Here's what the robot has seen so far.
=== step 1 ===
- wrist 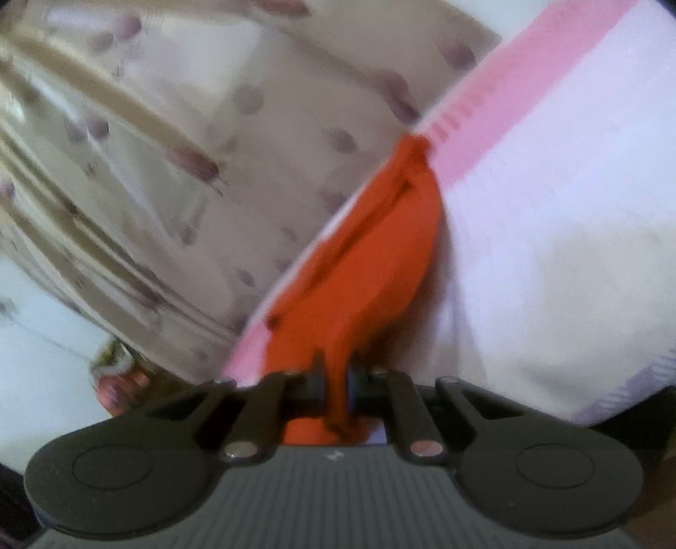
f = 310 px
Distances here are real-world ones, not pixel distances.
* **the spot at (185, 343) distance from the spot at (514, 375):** 124.3 cm
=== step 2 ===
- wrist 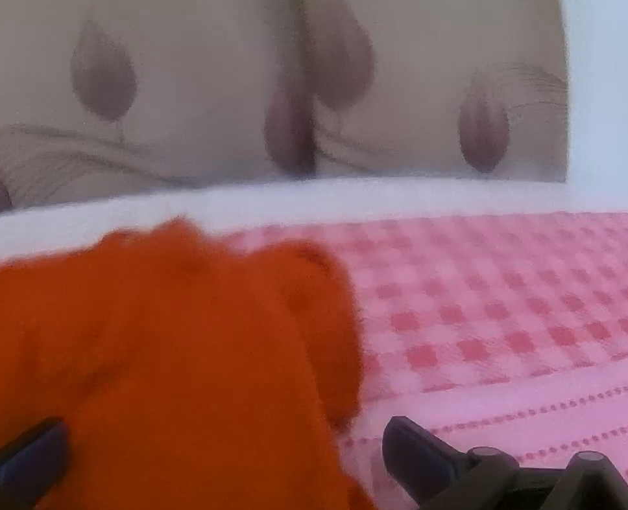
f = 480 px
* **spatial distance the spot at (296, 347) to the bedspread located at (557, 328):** 14.5 cm
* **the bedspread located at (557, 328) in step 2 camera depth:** 22.1 cm
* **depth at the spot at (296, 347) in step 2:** 15.5 cm
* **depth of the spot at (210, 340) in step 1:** 102.5 cm
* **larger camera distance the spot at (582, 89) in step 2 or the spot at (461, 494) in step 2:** the spot at (582, 89) in step 2
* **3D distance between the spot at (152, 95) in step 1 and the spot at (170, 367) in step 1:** 102.9 cm
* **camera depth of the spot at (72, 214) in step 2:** 35.4 cm
